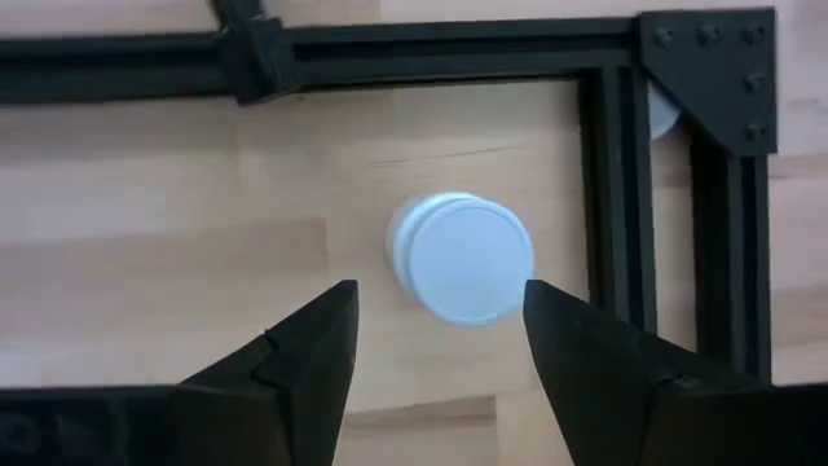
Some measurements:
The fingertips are 7.5 cm off the work surface.
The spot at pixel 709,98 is 2.3 cm above the work surface.
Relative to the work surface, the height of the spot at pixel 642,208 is 1.8 cm.
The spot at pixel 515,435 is 0.0 cm above the work surface.
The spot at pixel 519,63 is 1.9 cm above the work surface.
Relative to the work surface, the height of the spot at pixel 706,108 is 2.3 cm.
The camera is 18.2 cm above the work surface.
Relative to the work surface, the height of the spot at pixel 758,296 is 1.8 cm.
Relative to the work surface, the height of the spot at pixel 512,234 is 6.9 cm.
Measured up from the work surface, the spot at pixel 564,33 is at 1.9 cm.
